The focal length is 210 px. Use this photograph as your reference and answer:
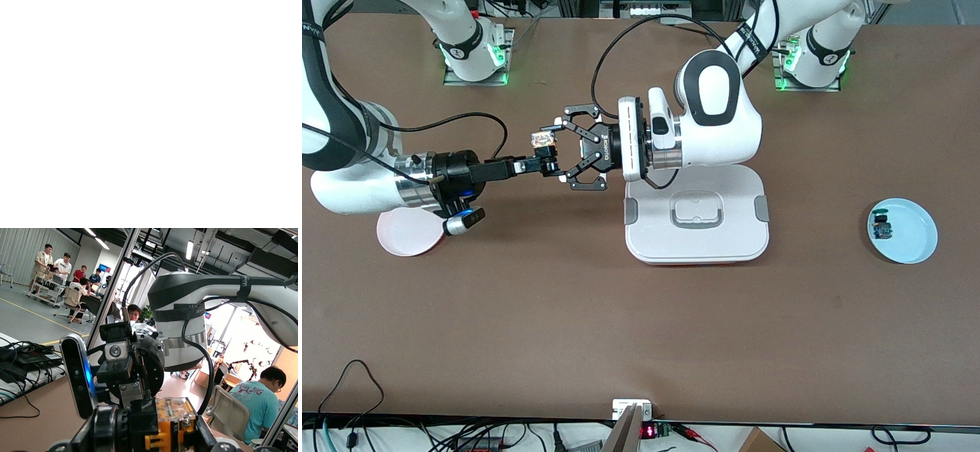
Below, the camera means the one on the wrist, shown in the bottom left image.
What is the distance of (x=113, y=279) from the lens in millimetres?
1166

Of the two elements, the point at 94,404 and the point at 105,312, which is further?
the point at 105,312

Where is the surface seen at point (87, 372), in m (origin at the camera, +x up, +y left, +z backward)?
(-0.036, 0.069, -0.239)

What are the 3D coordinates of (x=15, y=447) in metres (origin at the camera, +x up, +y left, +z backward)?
(-0.309, 0.382, -0.613)

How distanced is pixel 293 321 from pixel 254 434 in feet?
5.667

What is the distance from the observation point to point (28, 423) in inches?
28.44

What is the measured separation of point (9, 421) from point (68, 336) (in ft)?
2.136

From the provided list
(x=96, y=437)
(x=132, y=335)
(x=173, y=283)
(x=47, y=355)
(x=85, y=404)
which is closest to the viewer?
(x=96, y=437)

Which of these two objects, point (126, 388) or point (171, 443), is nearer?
point (171, 443)

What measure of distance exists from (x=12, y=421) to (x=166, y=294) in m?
0.687

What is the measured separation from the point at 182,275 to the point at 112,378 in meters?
0.209

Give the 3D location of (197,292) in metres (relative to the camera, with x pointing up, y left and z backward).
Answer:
(0.078, -0.078, -0.338)

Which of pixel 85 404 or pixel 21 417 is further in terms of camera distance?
pixel 21 417

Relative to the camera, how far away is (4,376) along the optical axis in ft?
2.967

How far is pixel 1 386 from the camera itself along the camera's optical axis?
0.858 meters

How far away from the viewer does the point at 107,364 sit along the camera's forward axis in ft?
0.743

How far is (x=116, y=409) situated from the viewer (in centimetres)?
14.2

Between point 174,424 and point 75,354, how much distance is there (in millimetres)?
147

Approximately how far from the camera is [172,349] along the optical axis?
1.176ft

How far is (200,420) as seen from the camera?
0.467ft

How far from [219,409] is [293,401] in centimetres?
81.9

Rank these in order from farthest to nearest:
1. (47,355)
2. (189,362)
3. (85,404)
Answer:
1. (47,355)
2. (189,362)
3. (85,404)

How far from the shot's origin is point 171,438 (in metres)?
0.128
